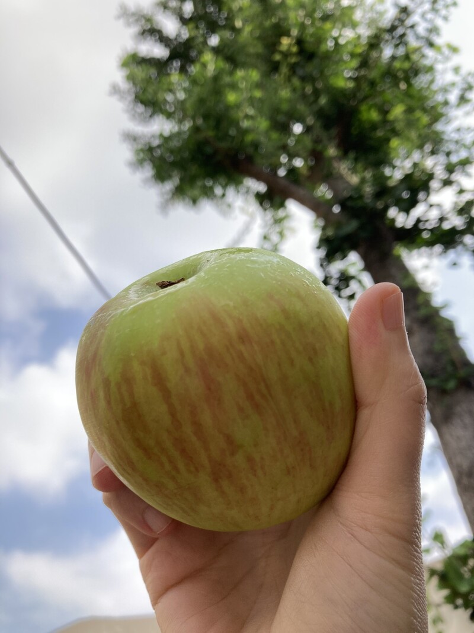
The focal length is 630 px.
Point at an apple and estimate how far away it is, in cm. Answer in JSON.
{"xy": [221, 388], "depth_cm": 16.3}
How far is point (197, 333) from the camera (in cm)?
16.4
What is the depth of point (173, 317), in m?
0.166
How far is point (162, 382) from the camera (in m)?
0.163
